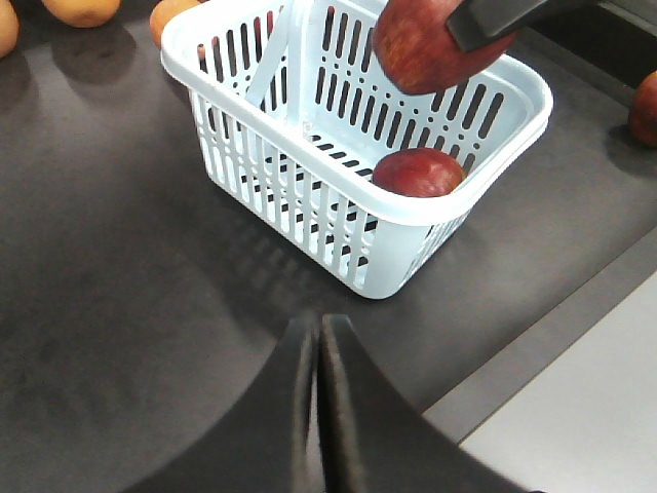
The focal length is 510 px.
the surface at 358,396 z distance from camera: 8.0 cm
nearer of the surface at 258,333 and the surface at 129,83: the surface at 258,333
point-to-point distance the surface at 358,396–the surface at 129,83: 58.8 cm
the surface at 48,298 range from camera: 40.2 cm
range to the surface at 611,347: 40.5 cm
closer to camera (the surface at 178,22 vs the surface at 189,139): the surface at 178,22
